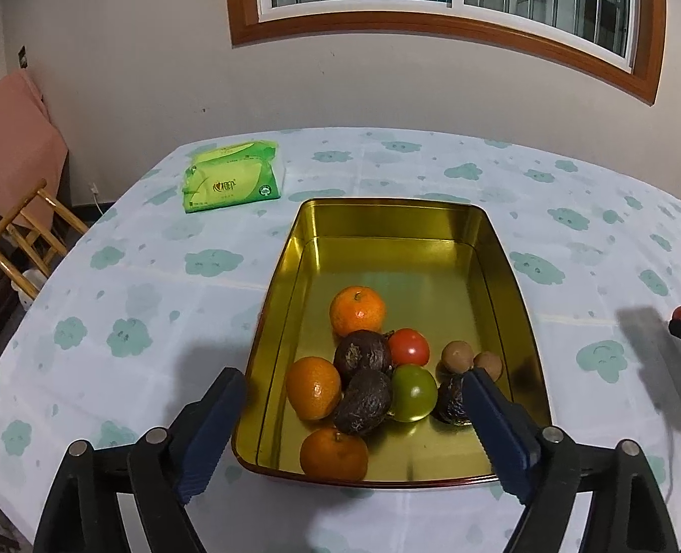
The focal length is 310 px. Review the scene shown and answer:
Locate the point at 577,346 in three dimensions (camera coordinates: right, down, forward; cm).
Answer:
(20.9, 6.0, 20.9)

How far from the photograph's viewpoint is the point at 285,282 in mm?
238

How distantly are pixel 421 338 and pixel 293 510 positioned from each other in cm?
14.3

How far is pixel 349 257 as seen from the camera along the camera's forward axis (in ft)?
0.978

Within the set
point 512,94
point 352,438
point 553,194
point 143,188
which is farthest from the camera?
point 512,94

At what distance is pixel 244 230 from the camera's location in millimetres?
343

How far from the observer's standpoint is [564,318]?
231 millimetres

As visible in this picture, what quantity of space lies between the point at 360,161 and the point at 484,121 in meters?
0.689

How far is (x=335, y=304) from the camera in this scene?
0.225m

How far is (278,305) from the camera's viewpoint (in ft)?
0.726

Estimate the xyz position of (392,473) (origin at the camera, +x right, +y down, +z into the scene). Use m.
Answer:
(0.031, 0.122, 0.162)

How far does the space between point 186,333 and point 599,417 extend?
35.5 centimetres

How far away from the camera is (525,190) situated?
1.279ft

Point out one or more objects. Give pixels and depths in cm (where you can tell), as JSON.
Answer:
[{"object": "red tomato", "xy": [409, 347], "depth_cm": 19.7}, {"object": "wooden chair", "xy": [41, 233]}, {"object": "open gold tin", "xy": [401, 228], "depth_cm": 30.1}, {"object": "table", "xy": [146, 268], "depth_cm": 31.2}, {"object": "green tomato", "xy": [414, 393], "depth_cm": 17.0}]

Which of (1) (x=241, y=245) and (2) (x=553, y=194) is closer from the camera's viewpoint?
(1) (x=241, y=245)

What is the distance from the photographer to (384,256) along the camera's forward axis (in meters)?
0.297

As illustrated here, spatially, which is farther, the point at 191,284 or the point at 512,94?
the point at 512,94

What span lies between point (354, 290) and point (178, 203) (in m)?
0.335
